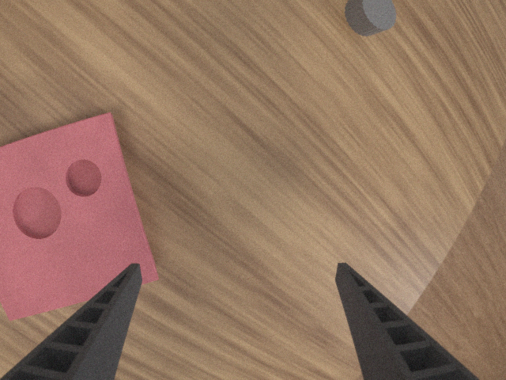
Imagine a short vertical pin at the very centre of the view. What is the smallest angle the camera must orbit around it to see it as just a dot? 22°.
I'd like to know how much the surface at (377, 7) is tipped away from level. 0°.
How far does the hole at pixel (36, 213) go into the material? 0.6 cm.
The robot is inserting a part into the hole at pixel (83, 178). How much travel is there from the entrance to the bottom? 0.7 cm.
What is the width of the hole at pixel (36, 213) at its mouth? 2.7 cm.
